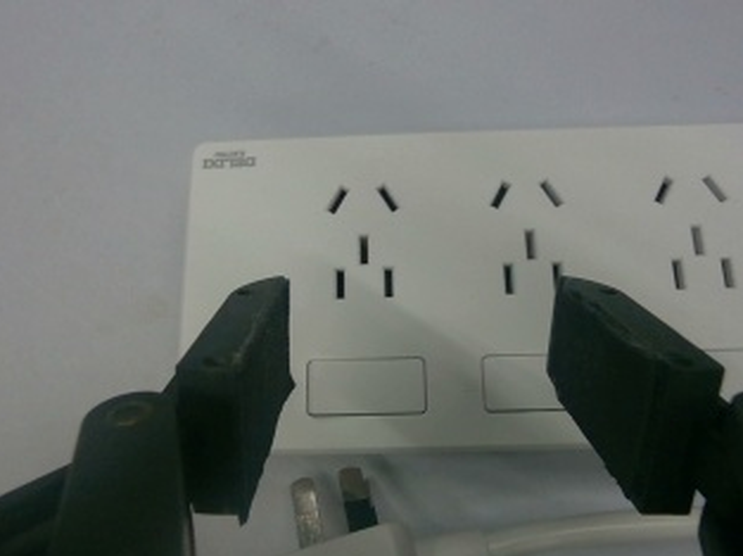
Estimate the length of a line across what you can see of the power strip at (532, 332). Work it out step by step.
Real size: about 8.4 cm
Opposite edges: (526, 131), (536, 444)
Apparent size = sqrt((536 - 526)^2 + (444 - 131)^2) = 313 px
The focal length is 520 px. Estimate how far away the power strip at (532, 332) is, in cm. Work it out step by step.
Distance from the camera = focal length * real size / apparent size = 520 * 8.4 / 313 = 14.0 cm
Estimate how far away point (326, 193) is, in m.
0.142
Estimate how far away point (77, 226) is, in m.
0.170
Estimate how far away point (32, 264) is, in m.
0.168
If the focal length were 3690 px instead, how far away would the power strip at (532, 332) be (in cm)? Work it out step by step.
Distance from the camera = focal length * real size / apparent size = 3690 * 8.4 / 313 = 99.0 cm
